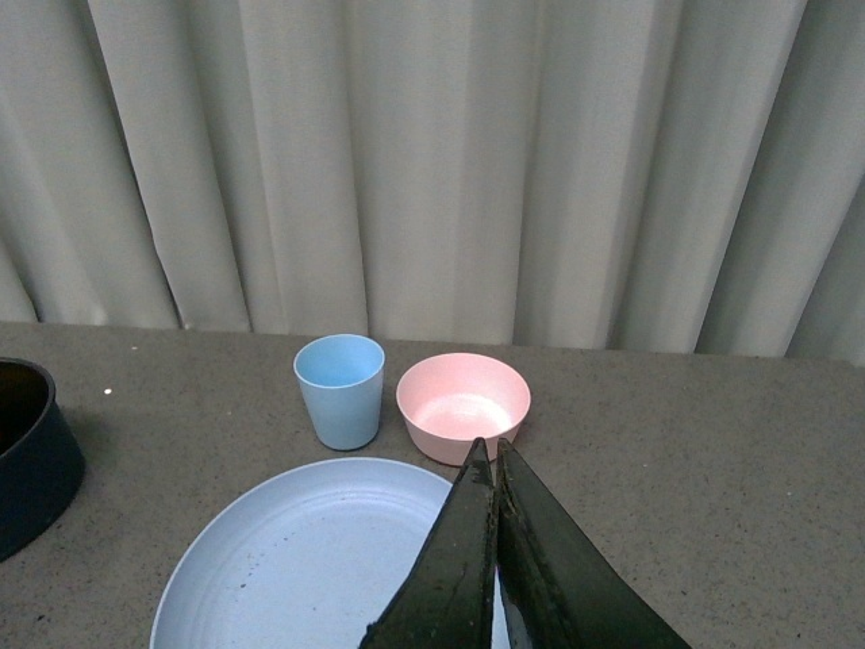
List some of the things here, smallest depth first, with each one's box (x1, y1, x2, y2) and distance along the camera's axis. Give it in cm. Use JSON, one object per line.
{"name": "white plate", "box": [150, 458, 450, 649], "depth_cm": 38.3}
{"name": "black pot", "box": [0, 358, 85, 561], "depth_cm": 39.7}
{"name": "blue cup", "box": [293, 334, 385, 450], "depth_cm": 49.5}
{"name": "pink bowl", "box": [396, 353, 531, 466], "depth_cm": 53.0}

